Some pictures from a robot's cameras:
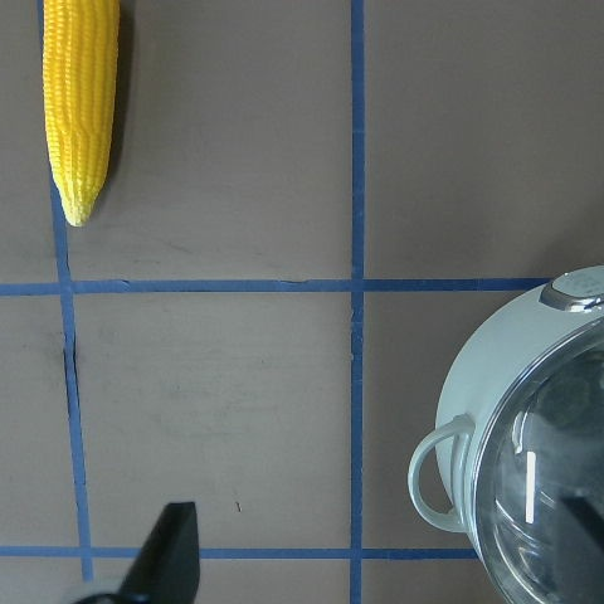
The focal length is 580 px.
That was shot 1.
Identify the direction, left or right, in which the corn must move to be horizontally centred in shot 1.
Right.

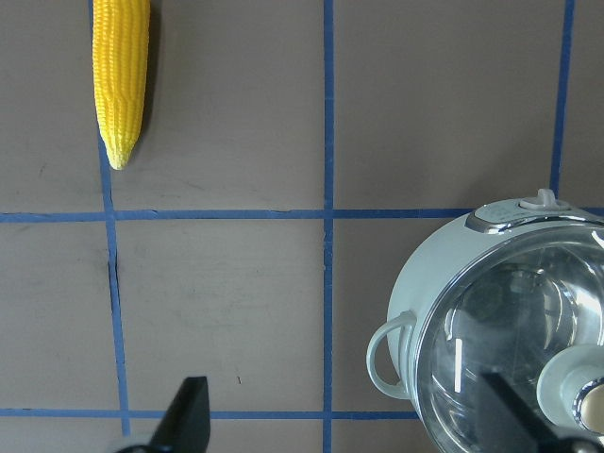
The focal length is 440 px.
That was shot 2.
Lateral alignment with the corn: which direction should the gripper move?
Left.

